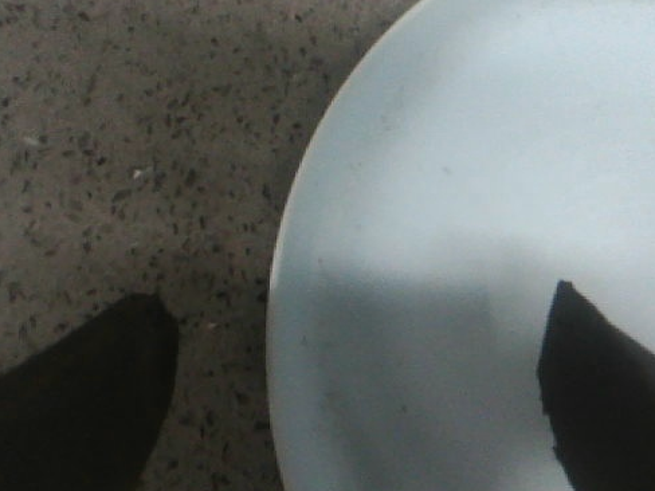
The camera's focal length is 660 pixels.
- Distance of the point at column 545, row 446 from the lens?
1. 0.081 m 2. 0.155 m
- 2
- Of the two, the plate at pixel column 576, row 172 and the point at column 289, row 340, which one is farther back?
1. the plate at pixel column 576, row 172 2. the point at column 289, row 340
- 1
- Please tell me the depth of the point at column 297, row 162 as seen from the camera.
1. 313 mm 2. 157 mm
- 2
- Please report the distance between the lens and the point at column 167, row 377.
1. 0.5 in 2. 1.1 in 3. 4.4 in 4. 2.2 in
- 3
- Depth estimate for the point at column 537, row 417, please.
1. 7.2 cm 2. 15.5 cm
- 2
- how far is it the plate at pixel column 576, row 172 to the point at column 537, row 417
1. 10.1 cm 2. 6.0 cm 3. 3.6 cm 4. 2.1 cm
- 2
